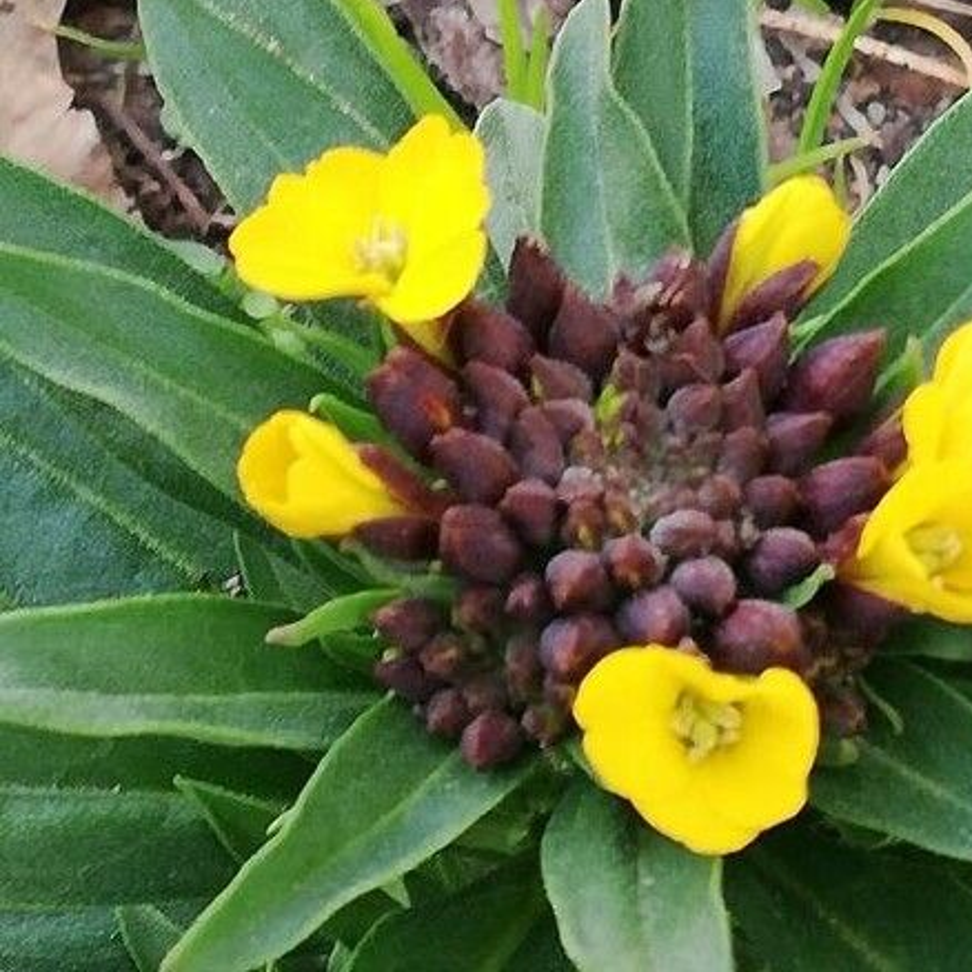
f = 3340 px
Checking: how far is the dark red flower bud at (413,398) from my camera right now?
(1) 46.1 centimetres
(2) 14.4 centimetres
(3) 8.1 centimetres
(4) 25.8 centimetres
4
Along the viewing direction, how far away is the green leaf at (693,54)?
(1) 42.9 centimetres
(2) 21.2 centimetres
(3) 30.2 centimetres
3
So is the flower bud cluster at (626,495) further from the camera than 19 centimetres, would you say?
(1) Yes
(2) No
1
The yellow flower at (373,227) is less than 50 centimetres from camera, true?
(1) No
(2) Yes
2
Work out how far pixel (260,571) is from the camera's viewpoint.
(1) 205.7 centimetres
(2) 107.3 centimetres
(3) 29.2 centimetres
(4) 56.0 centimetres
3
